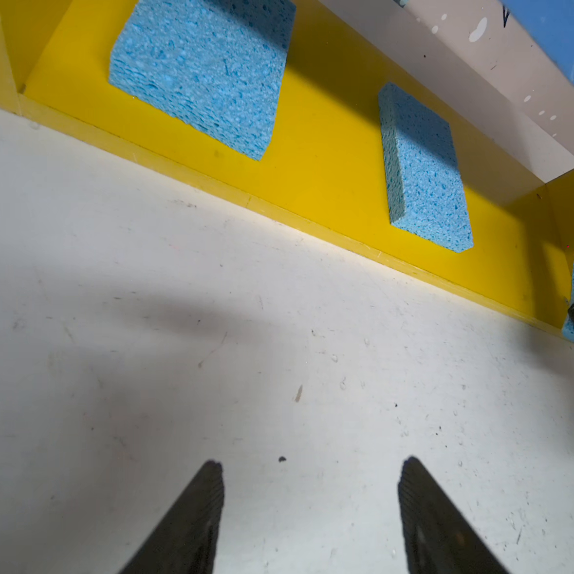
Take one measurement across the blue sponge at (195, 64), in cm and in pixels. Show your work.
Physical size ≈ 8.4 cm
Edges: (113, 49), (281, 81)
Size in the image = sqrt((281 - 113)^2 + (81 - 49)^2) = 171 px
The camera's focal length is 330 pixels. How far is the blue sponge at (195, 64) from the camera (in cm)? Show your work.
Distance = focal length * physical size / size in the image = 330 * 8.4 / 171 = 16.2 cm
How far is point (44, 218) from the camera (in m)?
0.132
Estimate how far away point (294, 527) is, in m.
0.147
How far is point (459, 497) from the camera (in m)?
0.204
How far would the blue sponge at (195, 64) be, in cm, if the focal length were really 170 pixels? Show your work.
Distance = focal length * physical size / size in the image = 170 * 8.4 / 171 = 8.4 cm
